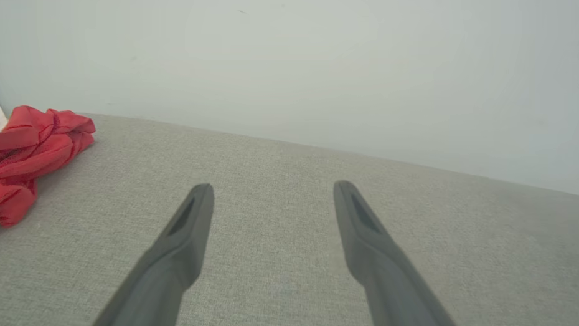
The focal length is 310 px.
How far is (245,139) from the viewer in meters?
0.473

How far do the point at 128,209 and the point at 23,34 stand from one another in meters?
0.580

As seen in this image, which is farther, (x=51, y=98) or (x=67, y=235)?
(x=51, y=98)

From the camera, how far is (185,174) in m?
0.349

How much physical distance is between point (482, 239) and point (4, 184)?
1.524 ft

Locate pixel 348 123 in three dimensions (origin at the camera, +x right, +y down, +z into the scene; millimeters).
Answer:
(126, -85, 659)

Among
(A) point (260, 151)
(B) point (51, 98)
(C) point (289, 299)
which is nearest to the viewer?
(C) point (289, 299)

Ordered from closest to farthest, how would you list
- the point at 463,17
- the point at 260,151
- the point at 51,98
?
the point at 260,151 < the point at 463,17 < the point at 51,98

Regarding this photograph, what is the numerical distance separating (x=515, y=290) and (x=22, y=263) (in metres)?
0.420

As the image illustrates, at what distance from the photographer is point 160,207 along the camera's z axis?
0.968ft

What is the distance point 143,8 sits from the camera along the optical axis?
0.564m

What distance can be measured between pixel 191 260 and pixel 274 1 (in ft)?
1.869

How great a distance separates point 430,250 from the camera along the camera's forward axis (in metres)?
0.305

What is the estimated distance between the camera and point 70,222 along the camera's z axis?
0.856ft

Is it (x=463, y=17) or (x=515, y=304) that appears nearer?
(x=515, y=304)

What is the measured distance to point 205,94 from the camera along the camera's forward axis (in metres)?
0.639

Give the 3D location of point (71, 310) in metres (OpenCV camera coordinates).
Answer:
(-0.148, 0.100, 0.198)

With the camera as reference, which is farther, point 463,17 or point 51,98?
point 51,98

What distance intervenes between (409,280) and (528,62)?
28.24 inches

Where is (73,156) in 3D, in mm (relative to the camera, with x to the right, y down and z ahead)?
(-246, -7, 340)

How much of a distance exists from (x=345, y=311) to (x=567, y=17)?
687 mm

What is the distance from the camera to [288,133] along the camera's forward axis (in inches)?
26.56

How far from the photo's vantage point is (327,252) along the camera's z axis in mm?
280
